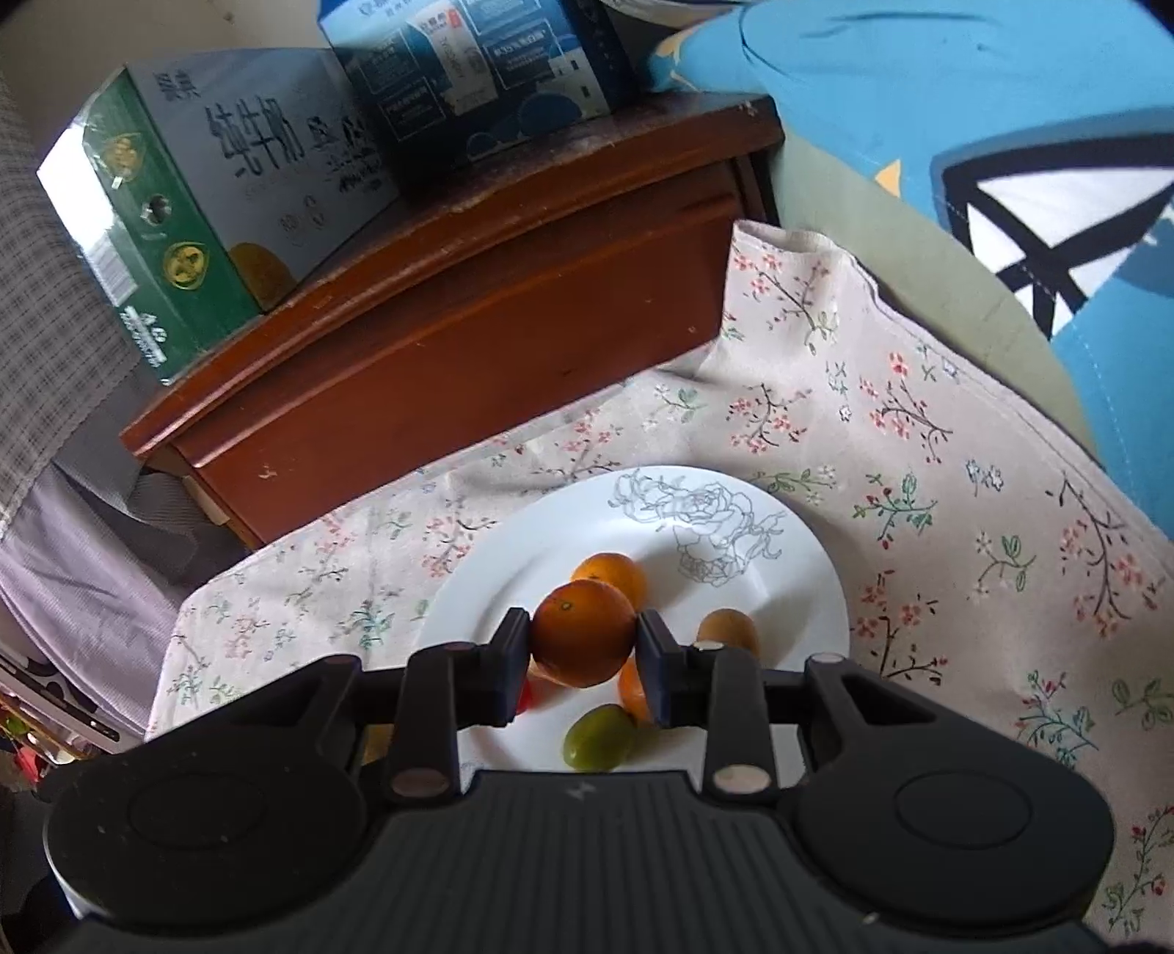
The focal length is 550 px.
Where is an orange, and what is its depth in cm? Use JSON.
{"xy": [585, 627], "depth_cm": 13.3}
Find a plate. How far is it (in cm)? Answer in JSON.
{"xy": [711, 541], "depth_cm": 25.7}
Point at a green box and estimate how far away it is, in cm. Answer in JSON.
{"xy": [202, 180], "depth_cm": 22.4}
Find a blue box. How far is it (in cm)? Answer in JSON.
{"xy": [454, 81], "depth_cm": 38.7}
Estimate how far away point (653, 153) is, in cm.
24.8
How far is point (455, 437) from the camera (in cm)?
37.2
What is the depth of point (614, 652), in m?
0.133
